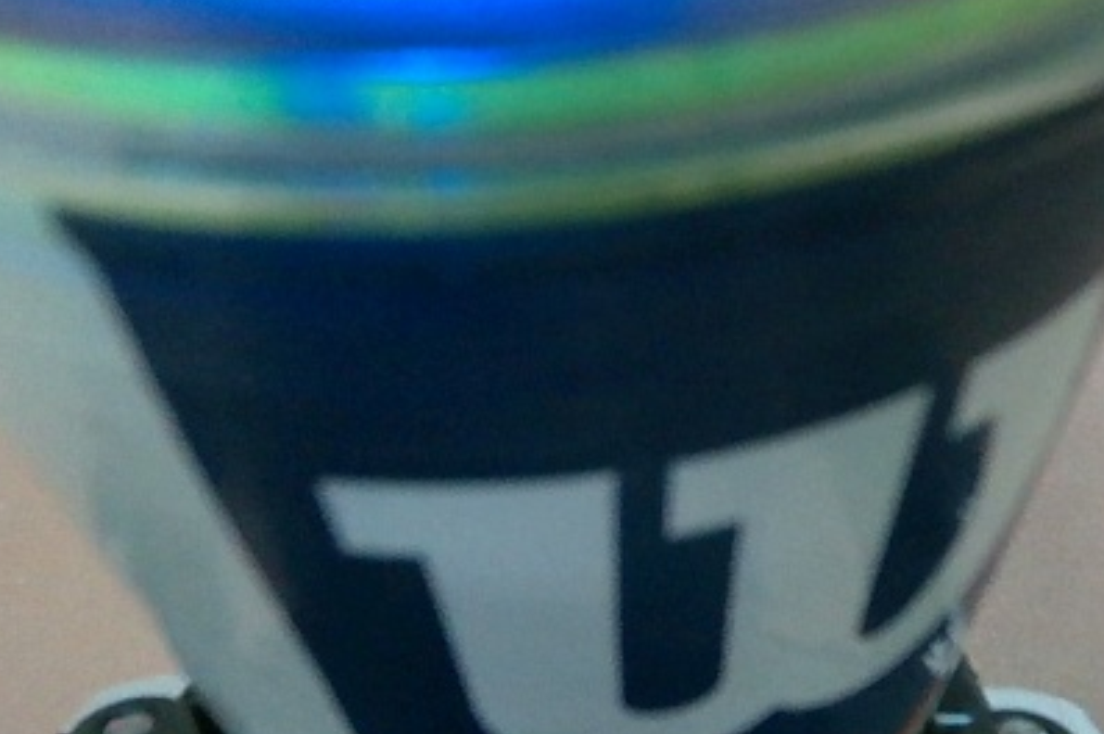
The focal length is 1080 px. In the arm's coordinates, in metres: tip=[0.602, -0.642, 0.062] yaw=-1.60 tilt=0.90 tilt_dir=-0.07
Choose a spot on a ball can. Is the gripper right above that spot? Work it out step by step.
Ball can: pixel (610, 485)
Where the gripper would land: (608, 650)
Error right in the image: about 0.002 m
Error up in the image: about -0.046 m (as if seen from straight overhead; perspective puts the point's pixel above the landing spot)
Image right, in the arm's axes = (cos(yaw), sin(yaw)) = (cos(-1.60), sin(-1.60)) = (-0.029, -1.000)
Image up, in the arm's axes = (-sin(yaw), cos(yaw)) = (1.000, -0.029)
Move = error right * image right + error up * image up = 0.002 * (-0.029, -1.000) + (-0.046) * (1.000, -0.029) = (-0.046, -0.001) m
Target = tip + move = (0.602, -0.642) + (-0.046, -0.001) = (0.556, -0.643) m
Length of the move = sqrt((-0.046)^2 + (-0.001)^2) = 0.046 m
Lined up (within 0.02 m)? 0.046 >= 0.02, so no
